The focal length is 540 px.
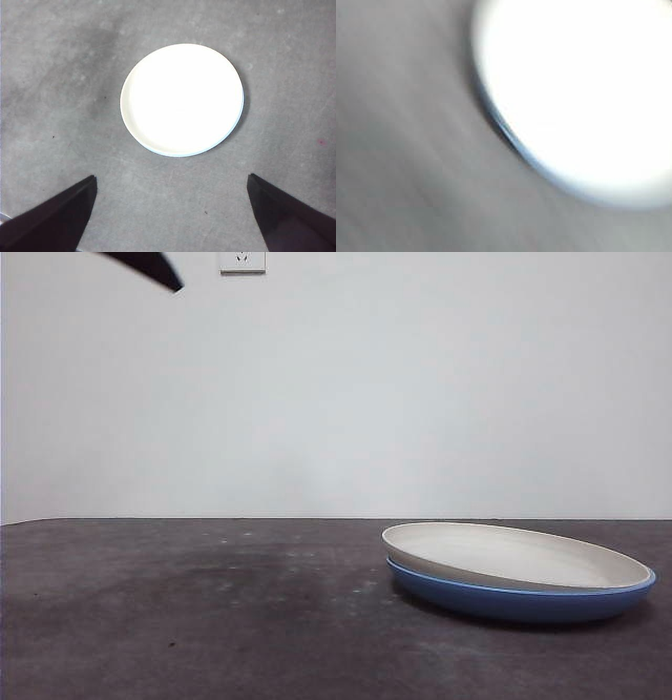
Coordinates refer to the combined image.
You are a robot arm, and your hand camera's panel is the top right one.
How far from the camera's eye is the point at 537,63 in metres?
0.428

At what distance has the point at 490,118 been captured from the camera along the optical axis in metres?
0.406

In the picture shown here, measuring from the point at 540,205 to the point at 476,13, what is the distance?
0.542 feet

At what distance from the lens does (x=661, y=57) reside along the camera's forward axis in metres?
0.462

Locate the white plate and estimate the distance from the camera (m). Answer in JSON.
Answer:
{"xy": [598, 78], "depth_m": 0.440}

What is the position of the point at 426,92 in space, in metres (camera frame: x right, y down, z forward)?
(-0.057, -0.024, 0.401)

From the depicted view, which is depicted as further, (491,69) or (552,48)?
(552,48)

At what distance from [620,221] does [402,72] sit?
0.196 meters

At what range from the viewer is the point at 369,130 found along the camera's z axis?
378mm

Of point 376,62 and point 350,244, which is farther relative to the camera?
point 376,62

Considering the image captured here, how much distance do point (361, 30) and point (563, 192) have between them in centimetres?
19.2

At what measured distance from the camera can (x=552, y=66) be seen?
43.2cm

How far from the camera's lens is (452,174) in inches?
14.93

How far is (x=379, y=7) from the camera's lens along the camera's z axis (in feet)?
1.381

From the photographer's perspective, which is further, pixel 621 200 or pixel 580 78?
pixel 580 78

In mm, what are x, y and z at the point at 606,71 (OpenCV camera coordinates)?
(85, -45, 445)

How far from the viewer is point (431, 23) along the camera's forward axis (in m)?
0.427

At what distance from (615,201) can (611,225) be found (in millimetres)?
19
